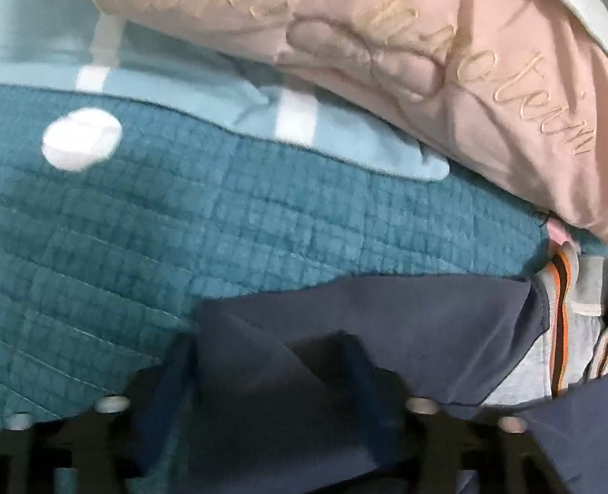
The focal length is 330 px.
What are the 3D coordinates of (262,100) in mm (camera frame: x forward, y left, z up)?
(150, 19, 72)

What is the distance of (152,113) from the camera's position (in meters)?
0.139

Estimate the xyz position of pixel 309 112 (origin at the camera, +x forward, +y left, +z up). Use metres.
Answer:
(0.155, -0.004, 0.067)

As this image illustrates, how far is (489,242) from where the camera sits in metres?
0.166

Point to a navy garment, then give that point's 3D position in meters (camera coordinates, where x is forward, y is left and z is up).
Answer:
[267,369], at (0.108, 0.012, -0.042)

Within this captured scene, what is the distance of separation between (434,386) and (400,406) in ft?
0.219

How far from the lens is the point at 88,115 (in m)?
0.130

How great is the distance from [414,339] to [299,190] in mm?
83

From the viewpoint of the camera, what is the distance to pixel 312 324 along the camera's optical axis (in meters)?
0.128

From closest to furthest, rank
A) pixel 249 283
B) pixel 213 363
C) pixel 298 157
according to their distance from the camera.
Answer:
pixel 213 363 → pixel 249 283 → pixel 298 157

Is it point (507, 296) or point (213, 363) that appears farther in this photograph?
point (507, 296)

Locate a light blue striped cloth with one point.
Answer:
(52, 36)

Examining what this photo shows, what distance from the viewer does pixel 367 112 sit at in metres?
0.164

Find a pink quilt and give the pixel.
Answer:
(428, 47)

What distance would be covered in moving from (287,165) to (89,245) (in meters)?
0.094

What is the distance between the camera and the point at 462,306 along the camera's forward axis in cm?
14.1

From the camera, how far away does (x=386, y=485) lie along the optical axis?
10.4 centimetres

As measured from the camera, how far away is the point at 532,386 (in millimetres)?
140

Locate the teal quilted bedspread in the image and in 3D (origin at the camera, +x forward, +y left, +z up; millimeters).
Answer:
(52,262), at (107, 103, -5)

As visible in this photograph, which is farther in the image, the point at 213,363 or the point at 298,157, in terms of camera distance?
the point at 298,157

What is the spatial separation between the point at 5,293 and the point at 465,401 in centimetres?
21.6
